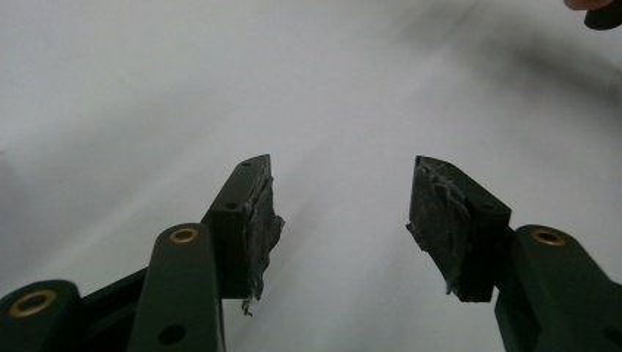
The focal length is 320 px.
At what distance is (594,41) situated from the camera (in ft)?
1.035

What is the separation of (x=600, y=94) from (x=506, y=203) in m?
0.178

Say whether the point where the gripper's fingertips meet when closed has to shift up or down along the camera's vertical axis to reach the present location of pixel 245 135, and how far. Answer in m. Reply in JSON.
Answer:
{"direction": "up", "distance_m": 0.023}

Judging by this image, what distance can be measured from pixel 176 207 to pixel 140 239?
0.063ft

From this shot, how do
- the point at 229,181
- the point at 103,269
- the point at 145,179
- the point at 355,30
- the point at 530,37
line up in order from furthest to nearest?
the point at 530,37 → the point at 355,30 → the point at 145,179 → the point at 103,269 → the point at 229,181

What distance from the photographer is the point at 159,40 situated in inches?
7.23

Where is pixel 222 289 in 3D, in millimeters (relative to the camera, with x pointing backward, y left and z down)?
(-75, 21, 27)

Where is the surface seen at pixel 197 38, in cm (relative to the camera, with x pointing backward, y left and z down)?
(-19.1, 6.9, -8.3)

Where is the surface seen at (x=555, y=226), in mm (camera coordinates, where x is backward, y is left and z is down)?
(-186, -143, 30)

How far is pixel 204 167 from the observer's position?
0.152 metres

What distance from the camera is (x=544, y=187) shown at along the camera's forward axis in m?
0.200

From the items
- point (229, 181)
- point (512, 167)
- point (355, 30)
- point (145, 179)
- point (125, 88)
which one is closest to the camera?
point (229, 181)

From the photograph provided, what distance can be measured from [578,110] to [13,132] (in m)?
0.362

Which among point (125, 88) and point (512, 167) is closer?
point (125, 88)

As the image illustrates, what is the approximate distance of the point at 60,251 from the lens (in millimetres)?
120

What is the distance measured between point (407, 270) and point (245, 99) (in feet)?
0.404

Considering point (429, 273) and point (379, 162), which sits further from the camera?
point (379, 162)

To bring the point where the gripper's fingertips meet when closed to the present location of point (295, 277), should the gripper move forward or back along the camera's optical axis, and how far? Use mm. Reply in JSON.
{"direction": "forward", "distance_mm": 25}

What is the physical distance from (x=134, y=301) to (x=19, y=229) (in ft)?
0.308

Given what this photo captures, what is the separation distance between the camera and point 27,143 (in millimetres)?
138

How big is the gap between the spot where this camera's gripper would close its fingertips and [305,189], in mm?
49

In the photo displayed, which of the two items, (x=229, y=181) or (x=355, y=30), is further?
(x=355, y=30)

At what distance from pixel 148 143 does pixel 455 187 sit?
0.135 meters

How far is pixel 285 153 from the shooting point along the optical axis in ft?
0.546

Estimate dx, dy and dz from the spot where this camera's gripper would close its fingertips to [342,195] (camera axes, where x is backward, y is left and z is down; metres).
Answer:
(-0.050, -0.006, 0.008)

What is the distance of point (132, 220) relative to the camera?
13.2 cm

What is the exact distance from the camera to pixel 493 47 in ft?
0.876
